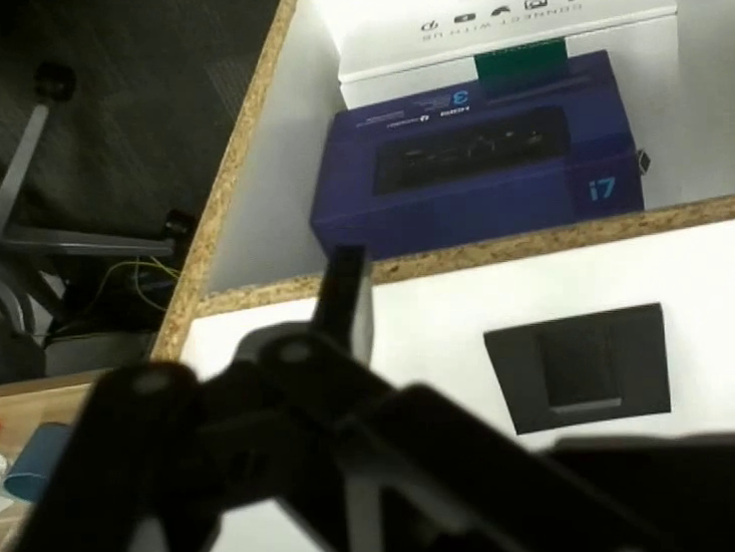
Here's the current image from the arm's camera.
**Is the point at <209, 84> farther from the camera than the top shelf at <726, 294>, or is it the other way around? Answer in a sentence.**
As for the point at <209, 84> and the top shelf at <726, 294>, the farther away is the point at <209, 84>.

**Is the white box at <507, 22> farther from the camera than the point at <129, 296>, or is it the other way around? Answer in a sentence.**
As for the white box at <507, 22> and the point at <129, 296>, the farther away is the point at <129, 296>.

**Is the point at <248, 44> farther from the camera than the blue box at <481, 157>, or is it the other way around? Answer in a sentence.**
As for the point at <248, 44> and the blue box at <481, 157>, the farther away is the point at <248, 44>.

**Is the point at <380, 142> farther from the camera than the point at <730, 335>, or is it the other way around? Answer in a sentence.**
As for the point at <380, 142> and the point at <730, 335>, the farther away is the point at <380, 142>.

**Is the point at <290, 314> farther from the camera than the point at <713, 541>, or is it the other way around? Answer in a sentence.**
As for the point at <290, 314> and the point at <713, 541>, the farther away is the point at <290, 314>.

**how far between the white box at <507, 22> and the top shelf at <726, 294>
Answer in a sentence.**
The white box at <507, 22> and the top shelf at <726, 294> are 0.256 m apart.

